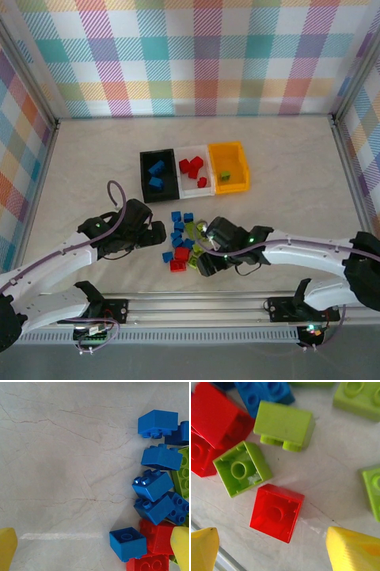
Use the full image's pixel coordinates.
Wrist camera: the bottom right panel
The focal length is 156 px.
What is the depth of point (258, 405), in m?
0.104
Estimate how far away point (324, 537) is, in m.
0.120
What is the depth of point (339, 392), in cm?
8.9
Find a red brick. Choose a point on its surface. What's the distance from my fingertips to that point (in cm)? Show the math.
Where the fingertips would meet: pixel (271, 535), depth ≈ 9.3 cm
Red brick: pixel (276, 513), depth ≈ 11.3 cm
Ahead = object depth - fingertip depth = 11.3 - 9.3 = 2.0 cm
Right of the fingertips ≈ 0.4 cm
Down from the fingertips ≈ -0.8 cm
Straight-line distance = sqrt(ahead^2 + right^2 + down^2) = sqrt(2.0^2 + 0.4^2 + (-0.8)^2) = 2.2 cm
